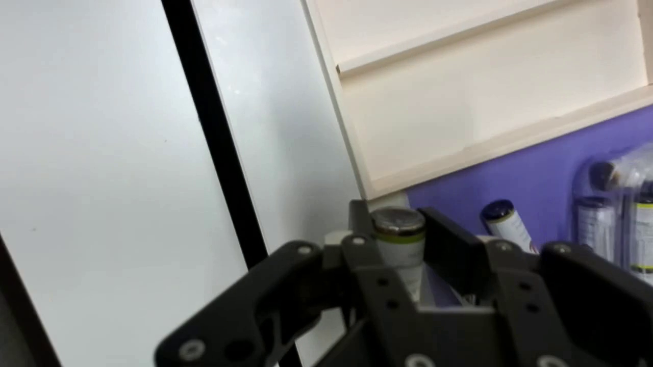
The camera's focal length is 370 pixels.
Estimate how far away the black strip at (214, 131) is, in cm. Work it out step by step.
Physical size ≈ 1.8 cm
Opposite edges: (204, 135), (228, 127)
Size in pixels = sqrt((228 - 204)^2 + (135 - 127)^2) = 25 px
Depth = focal length * physical size / size in pixels = 370 * 1.8 / 25 = 26.6 cm
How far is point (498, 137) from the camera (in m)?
0.289
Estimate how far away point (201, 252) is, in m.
0.284
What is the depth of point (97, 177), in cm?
26.6
